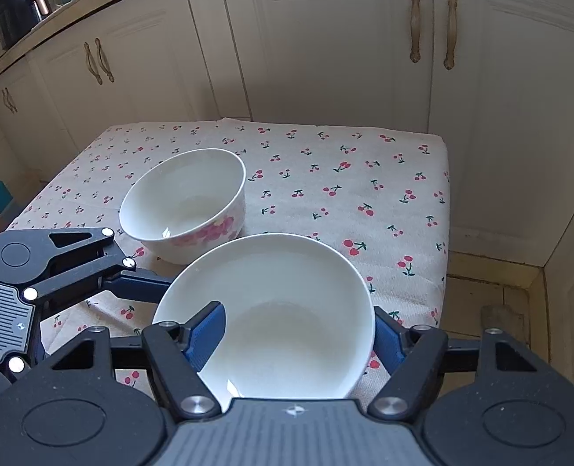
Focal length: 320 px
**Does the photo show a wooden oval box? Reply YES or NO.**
NO.

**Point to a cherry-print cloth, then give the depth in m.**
[350, 178], 0.299 meters

